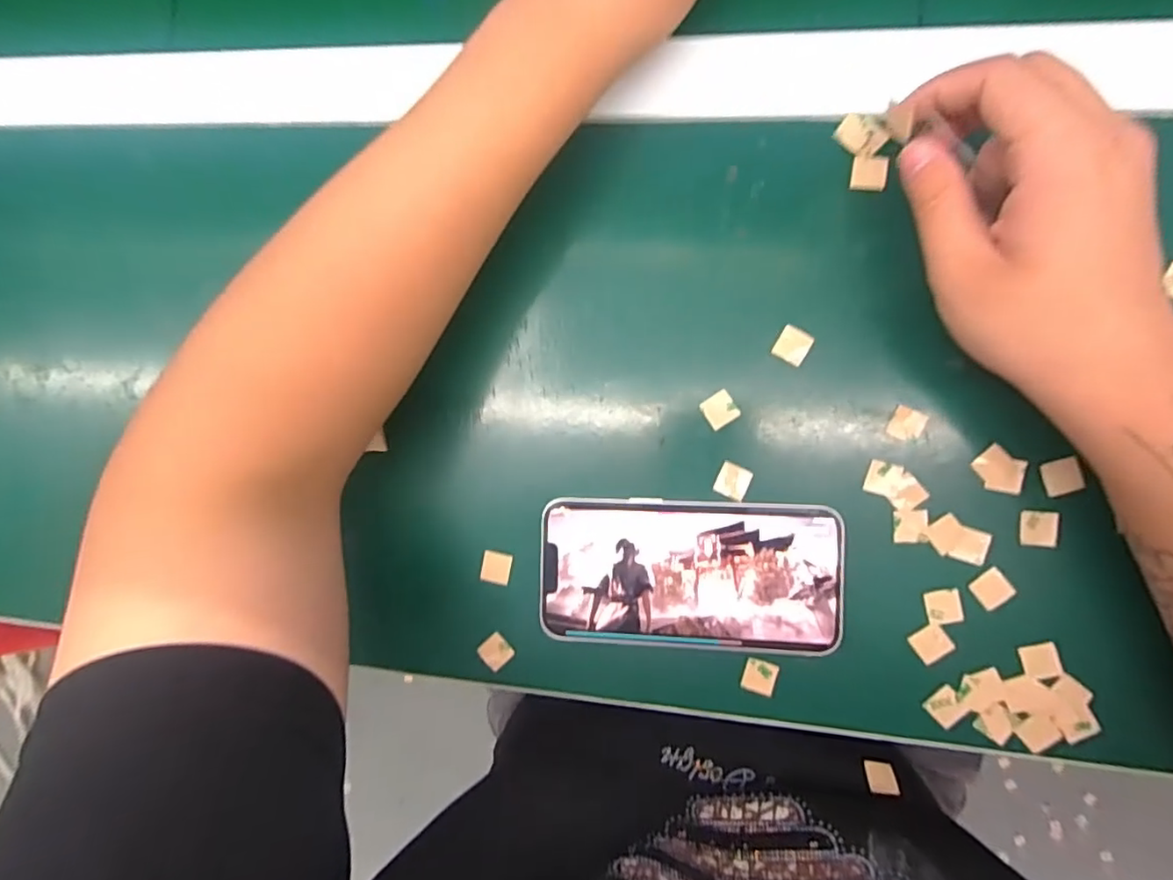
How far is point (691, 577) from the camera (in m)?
0.29
